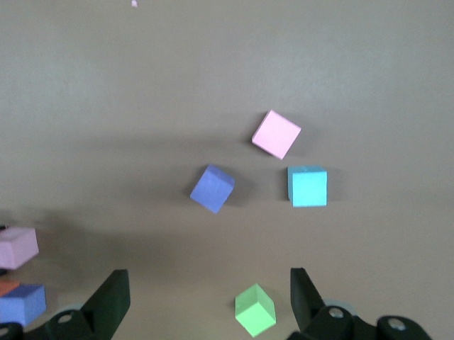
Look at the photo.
The Euclidean distance from the green cube @ x=254, y=307 to the purple foam cube @ x=23, y=304 measures 0.489 m.
Width-wise, the light blue block @ x=213, y=189 comes in at 0.058 m.
